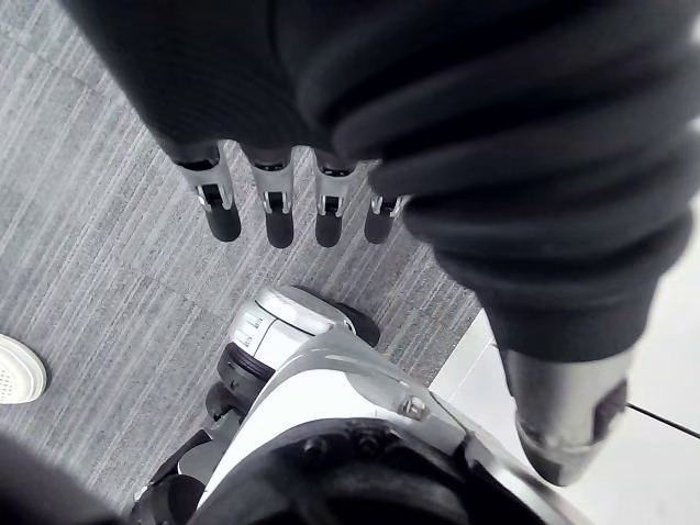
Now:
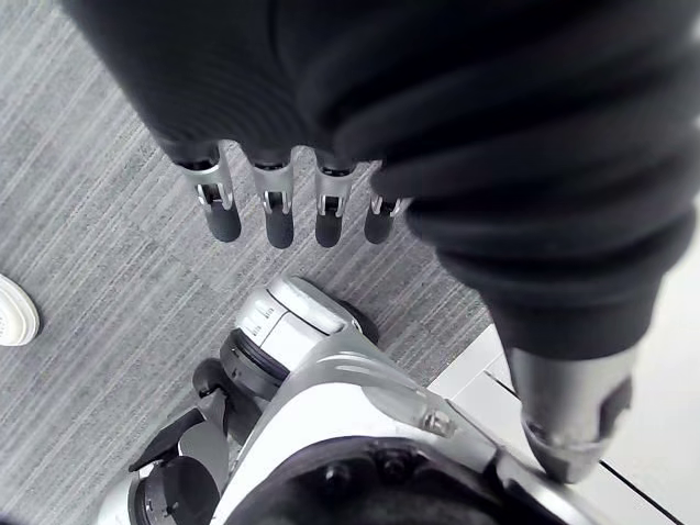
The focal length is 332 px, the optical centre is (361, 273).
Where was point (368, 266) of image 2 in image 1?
[359, 263]
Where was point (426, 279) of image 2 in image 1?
[418, 267]
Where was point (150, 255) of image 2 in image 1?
[145, 290]
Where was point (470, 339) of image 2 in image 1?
[471, 318]
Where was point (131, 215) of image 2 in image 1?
[121, 255]
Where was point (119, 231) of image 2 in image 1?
[112, 272]
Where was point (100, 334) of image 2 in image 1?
[108, 377]
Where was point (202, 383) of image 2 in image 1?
[215, 407]
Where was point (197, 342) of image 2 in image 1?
[204, 367]
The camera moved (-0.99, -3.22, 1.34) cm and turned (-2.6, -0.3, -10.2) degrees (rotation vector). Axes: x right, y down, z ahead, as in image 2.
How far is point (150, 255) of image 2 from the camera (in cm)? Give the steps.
Same point in image 1: (145, 290)
Lens distortion: small
Without the rotation = (145, 290) rotated by (2.6, 0.3, 10.2) degrees = (149, 237)
Disparity in y = 237 − 255 = -18 px
Pixels from centre = 237 − 273 = -36 px
Depth = (focal length × move down − pixels from centre × move ahead) ÷ disparity = (332 × (-3.22) − (-36) × 1.34) ÷ (-18) = (-1069.04 − (-48.24)) ÷ (-18) = -1020.8 ÷ (-18) = 56.7 cm
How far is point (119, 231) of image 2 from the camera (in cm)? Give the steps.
Same point in image 1: (112, 272)
Lens distortion: small
Without the rotation = (112, 272) rotated by (2.6, 0.3, 10.2) degrees = (119, 213)
Disparity in y = 213 − 231 = -18 px
Pixels from centre = 213 − 273 = -60 px
Depth = (focal length × move down − pixels from centre × move ahead) ÷ disparity = (332 × (-3.22) − (-60) × 1.34) ÷ (-18) = (-1069.04 − (-80.4)) ÷ (-18) = -988.64 ÷ (-18) = 54.9 cm
